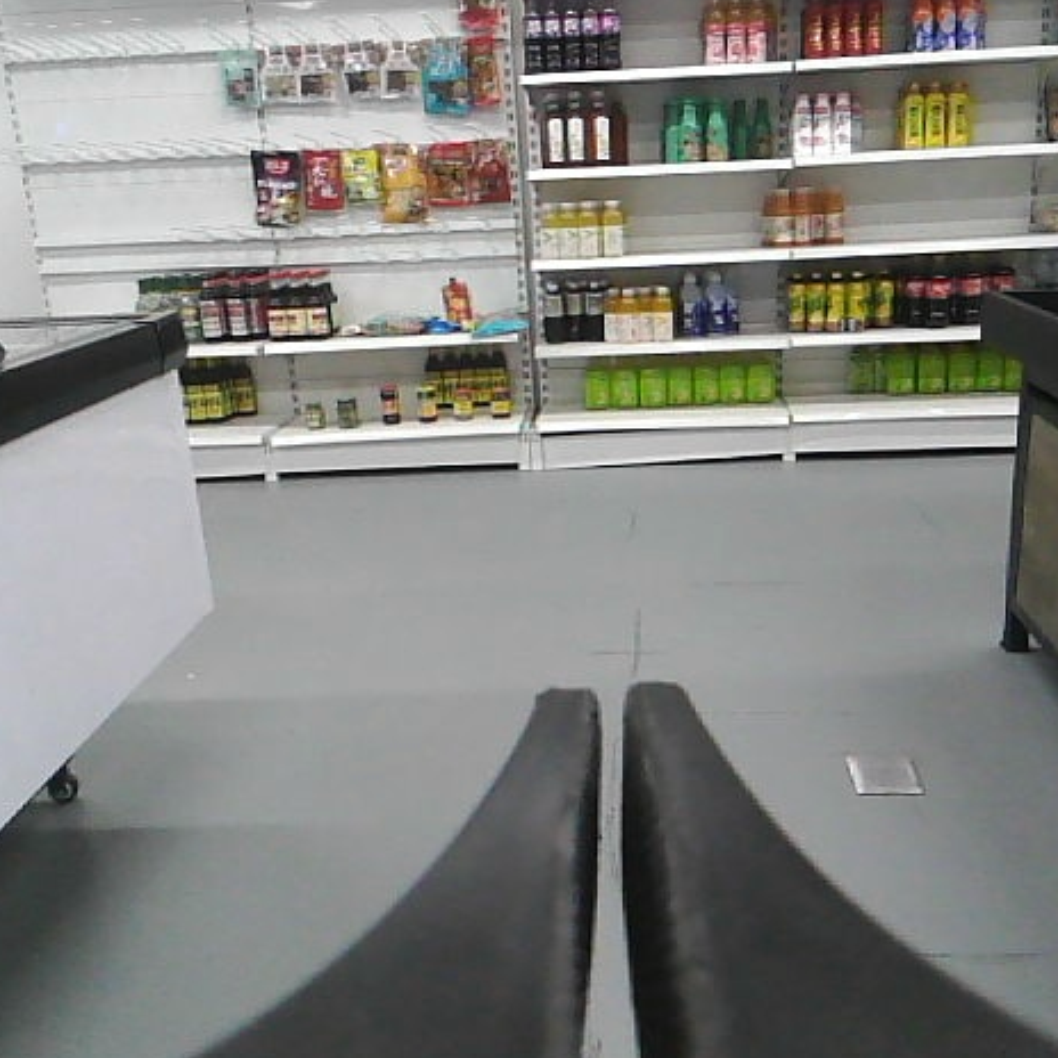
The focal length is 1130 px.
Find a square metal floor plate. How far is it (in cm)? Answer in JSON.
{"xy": [874, 774], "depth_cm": 193.7}
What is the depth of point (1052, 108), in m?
3.813
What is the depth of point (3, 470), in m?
1.325
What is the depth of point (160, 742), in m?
2.172
